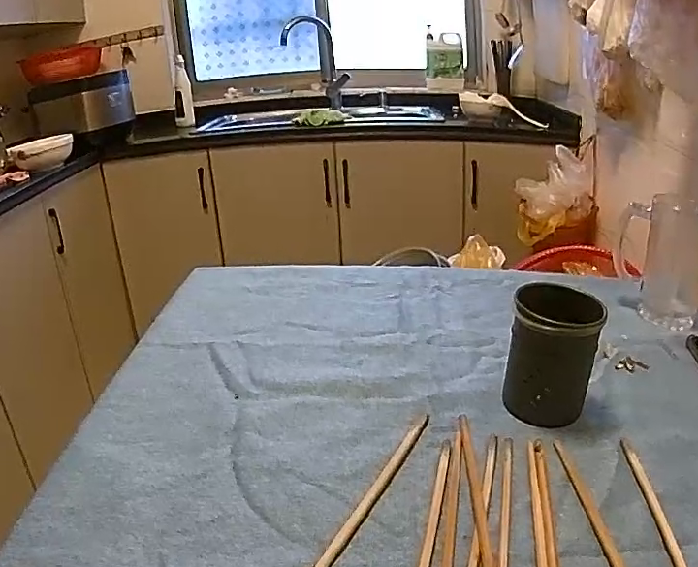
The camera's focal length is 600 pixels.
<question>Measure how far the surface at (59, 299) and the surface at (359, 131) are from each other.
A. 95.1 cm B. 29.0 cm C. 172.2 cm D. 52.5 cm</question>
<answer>A</answer>
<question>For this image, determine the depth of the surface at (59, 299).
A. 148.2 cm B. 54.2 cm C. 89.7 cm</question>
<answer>A</answer>
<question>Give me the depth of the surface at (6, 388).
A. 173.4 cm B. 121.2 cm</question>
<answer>B</answer>
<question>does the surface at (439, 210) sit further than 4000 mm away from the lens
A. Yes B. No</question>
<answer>B</answer>
